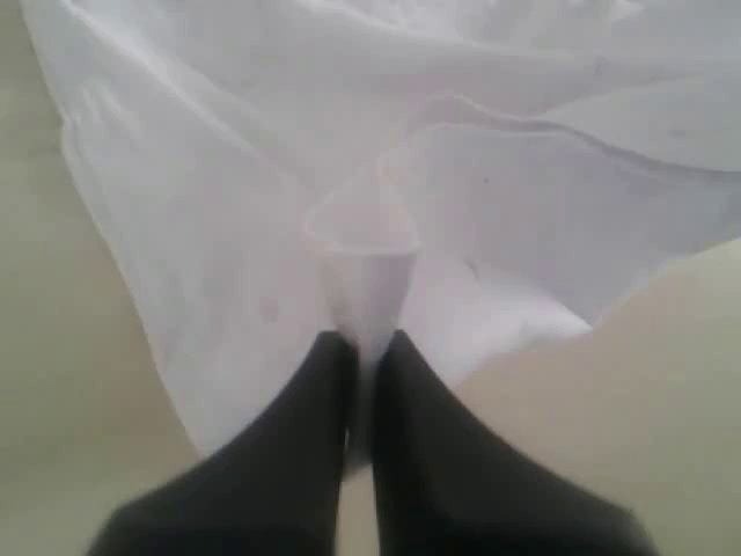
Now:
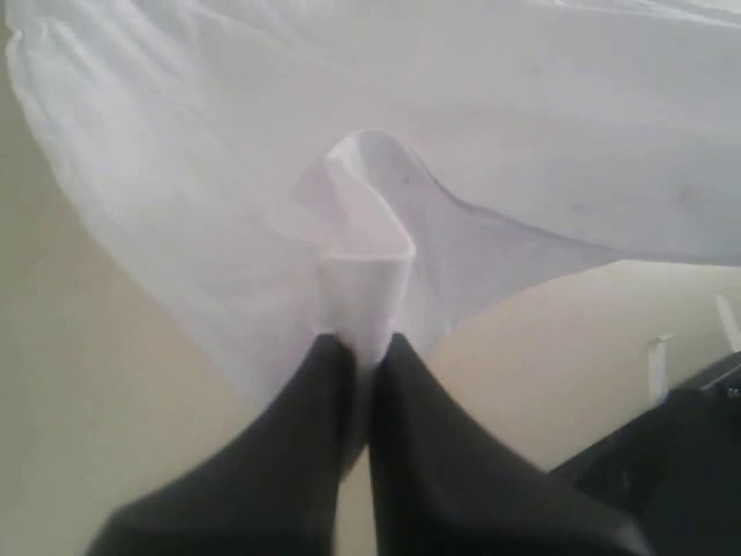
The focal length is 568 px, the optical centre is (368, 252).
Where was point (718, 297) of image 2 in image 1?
out of view
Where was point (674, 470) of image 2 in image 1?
out of view
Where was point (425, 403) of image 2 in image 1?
on the gripper
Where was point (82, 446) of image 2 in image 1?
out of view
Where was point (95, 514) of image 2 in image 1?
out of view
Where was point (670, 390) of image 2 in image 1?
out of view
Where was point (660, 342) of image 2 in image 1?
out of view
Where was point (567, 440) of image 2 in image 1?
out of view
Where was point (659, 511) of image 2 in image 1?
out of view
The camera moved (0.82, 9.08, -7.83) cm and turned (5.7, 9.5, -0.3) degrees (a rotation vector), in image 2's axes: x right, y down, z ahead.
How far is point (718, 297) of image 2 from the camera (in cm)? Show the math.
Same point in image 1: out of view, so can't triangulate
Depth ≈ 50.8 cm
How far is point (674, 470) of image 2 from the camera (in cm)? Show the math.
Same point in image 1: out of view, so can't triangulate
Depth ≈ 43.4 cm
